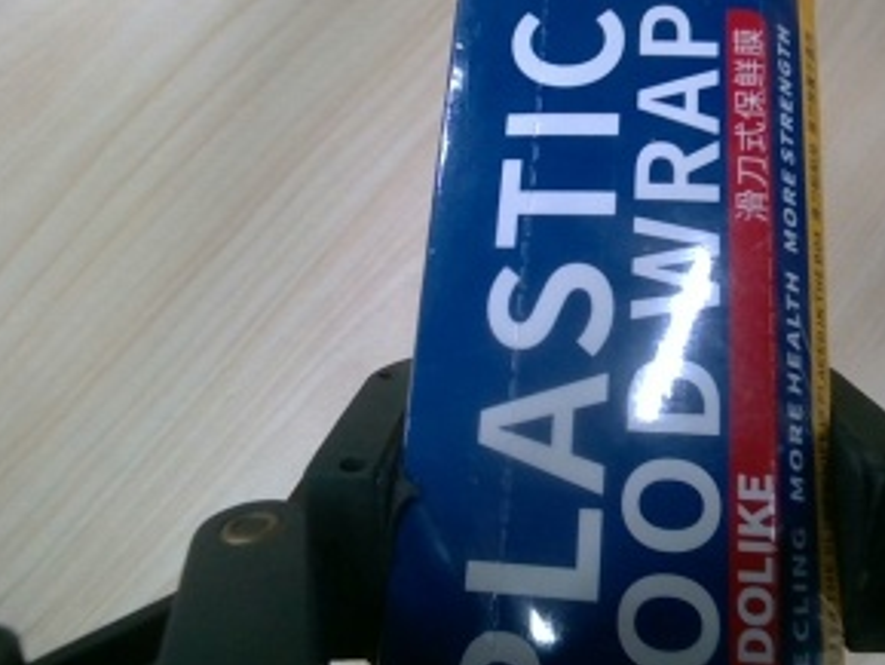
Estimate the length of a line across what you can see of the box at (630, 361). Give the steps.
Actual size ≈ 4.9 cm
Edge pixels: (414, 361), (825, 361)
Size in pixels = 825 − 414 = 411 px
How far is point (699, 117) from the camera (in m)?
0.083
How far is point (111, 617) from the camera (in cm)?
20.5
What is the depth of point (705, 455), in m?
0.073
